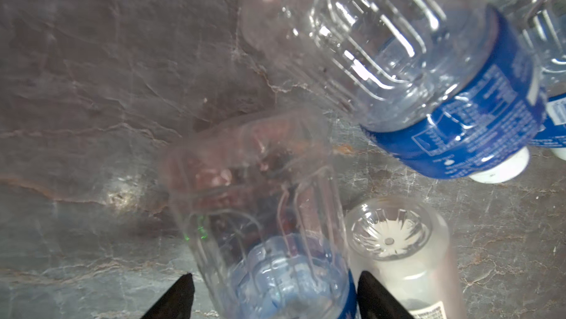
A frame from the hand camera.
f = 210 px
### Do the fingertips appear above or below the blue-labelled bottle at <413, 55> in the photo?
below

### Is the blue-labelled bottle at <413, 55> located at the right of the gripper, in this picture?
yes

